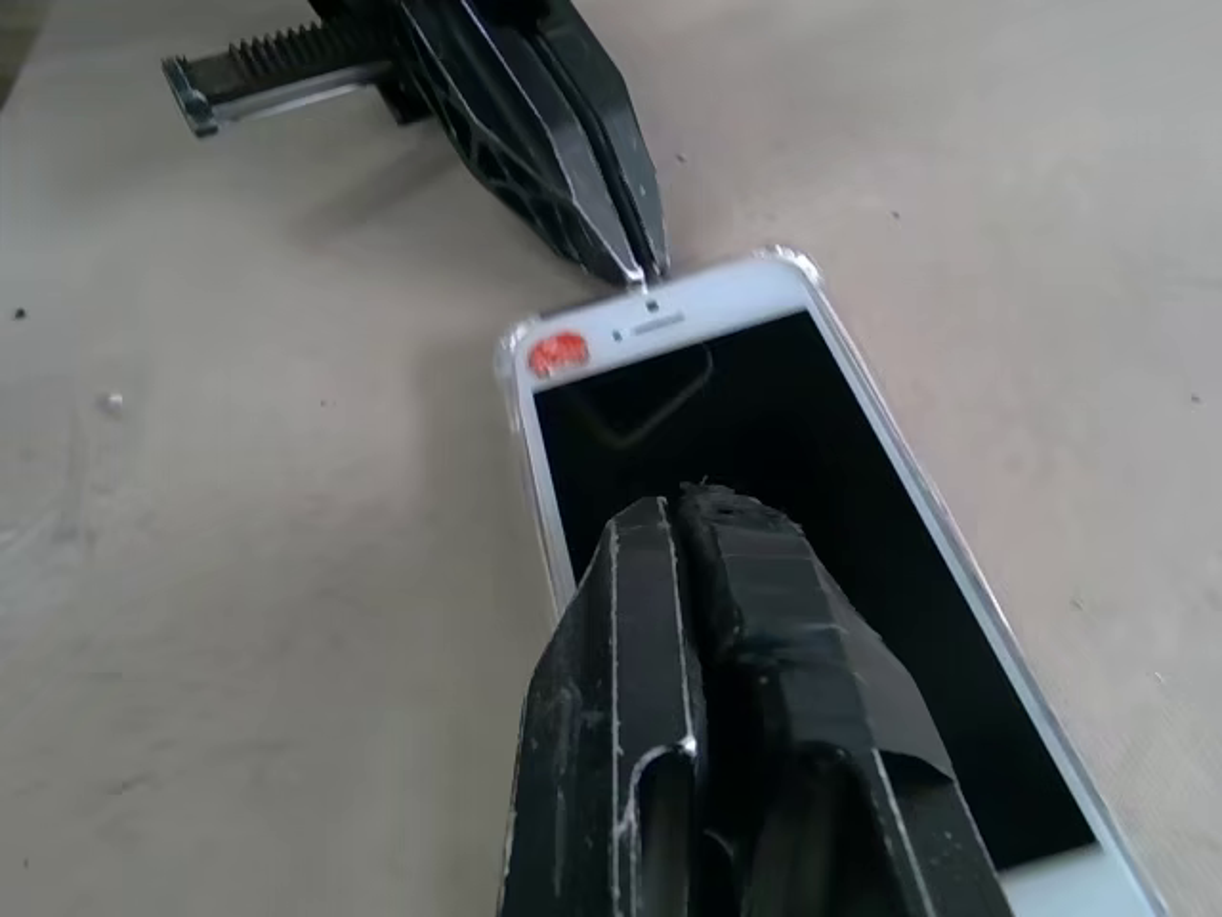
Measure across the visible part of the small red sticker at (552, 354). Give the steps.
Physical size: about 1.1 cm
Endpoints: (528, 363), (586, 343)
Apparent size = sqrt((586 - 528)^2 + (363 - 343)^2) = 61 px
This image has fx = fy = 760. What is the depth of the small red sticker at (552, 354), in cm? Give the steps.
Depth = focal length * physical size / apparent size = 760 * 1.1 / 61 = 13.7 cm
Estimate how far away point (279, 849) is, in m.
0.110
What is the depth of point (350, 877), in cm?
10.6
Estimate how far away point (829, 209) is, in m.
0.157
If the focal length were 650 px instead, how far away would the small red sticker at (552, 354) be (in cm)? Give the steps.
Depth = focal length * physical size / apparent size = 650 * 1.1 / 61 = 11.7 cm
